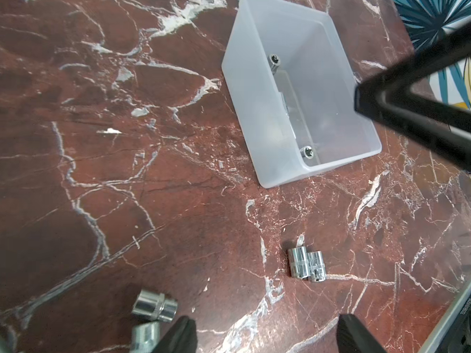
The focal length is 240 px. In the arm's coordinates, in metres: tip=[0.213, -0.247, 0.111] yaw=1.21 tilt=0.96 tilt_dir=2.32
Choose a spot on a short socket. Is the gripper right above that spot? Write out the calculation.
Short socket: at (157, 307)
Spot straight below the gripper: (193, 306)
Gap right in the image ≈ -0.027 m
Gap up in the image ≈ 0.001 m
Image right, in the arm's axes = (cos(yaw), sin(yaw)) = (cos(1.21), sin(1.21)) = (0.353, 0.936)
Image up, in the arm's axes = (-sin(yaw), cos(yaw)) = (-0.936, 0.353)
Move = gap right × image right + gap up × image up = -0.027 × (0.353, 0.936) + 0.001 × (-0.936, 0.353) = (-0.010, -0.025) m
Target = tip + move = (0.213, -0.247) + (-0.010, -0.025) = (0.203, -0.272) m
Length of the move = √((-0.010)² + (-0.025)²) = 0.027 m
Lined up (within 0.02 m)? 0.027 ≥ 0.02, so no
